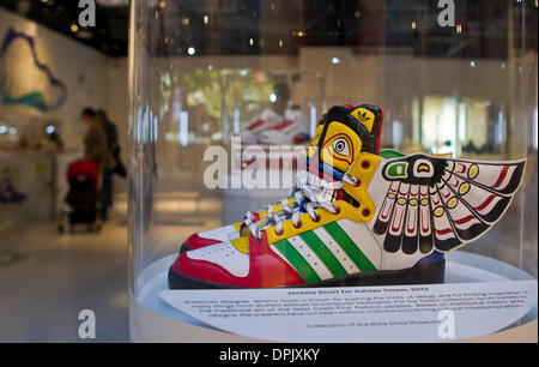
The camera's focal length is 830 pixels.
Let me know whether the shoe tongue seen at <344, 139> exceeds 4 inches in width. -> No
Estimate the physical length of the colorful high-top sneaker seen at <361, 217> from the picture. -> 16.1 inches
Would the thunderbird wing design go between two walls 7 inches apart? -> Yes
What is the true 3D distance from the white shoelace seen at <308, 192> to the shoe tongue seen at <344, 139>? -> 2.8 inches
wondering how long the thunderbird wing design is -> 6.6 inches
